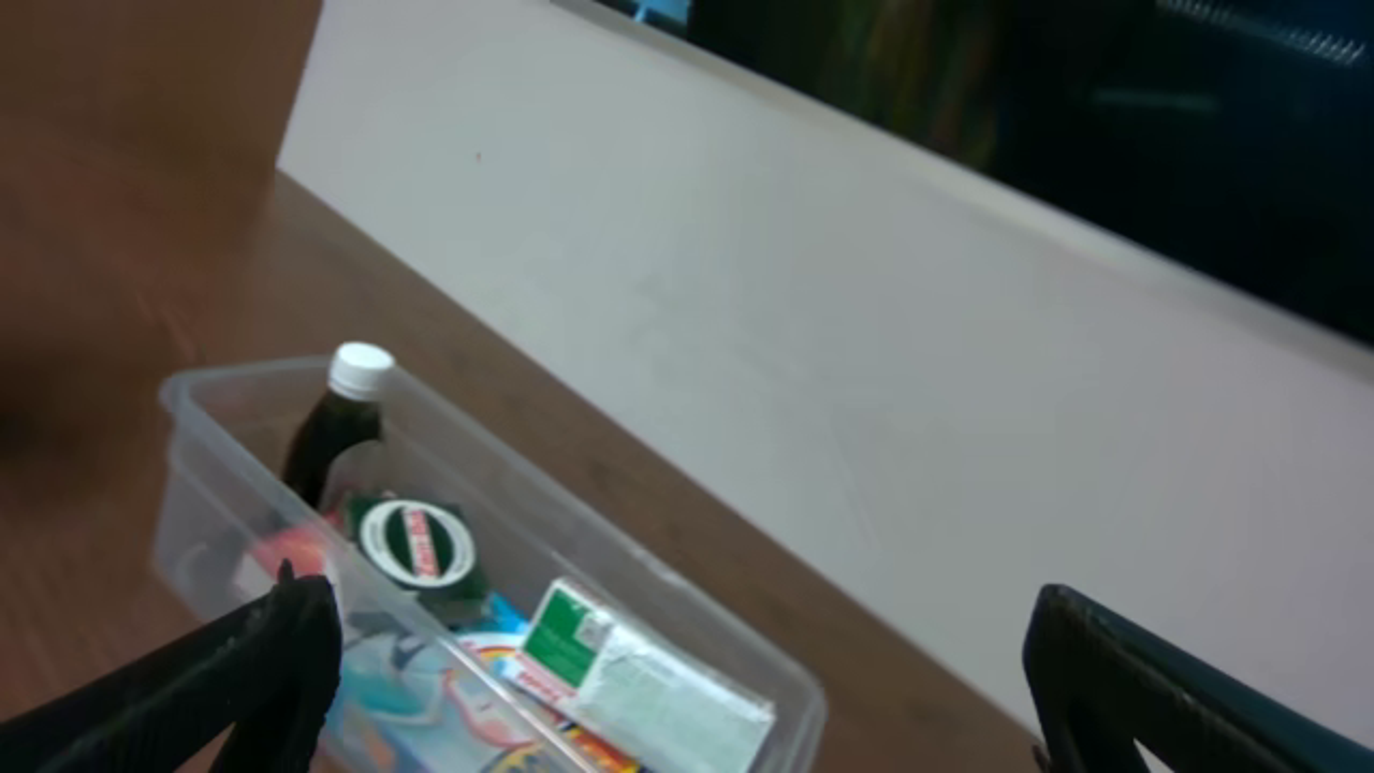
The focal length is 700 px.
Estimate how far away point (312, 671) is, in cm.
9.0
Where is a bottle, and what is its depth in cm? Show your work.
Pixel: (340, 426)
Edge pixels: (312, 411), (370, 439)
Span in the image = √((370 − 312)² + (439 − 411)²) = 64 px
True span ≈ 3.2 cm
Depth = focal length × true span / span in the image = 700 × 3.2 / 64 = 35.0 cm
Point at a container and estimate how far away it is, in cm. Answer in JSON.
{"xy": [237, 406], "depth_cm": 33.6}
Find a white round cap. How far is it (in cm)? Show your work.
Pixel: (359, 366)
Edge pixels: (348, 398), (371, 344)
Span in the image = √((371 − 348)² + (398 − 344)²) = 59 px
True span ≈ 3.1 cm
Depth = focal length × true span / span in the image = 700 × 3.1 / 59 = 36.8 cm
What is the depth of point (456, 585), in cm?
33.2
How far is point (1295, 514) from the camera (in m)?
0.488
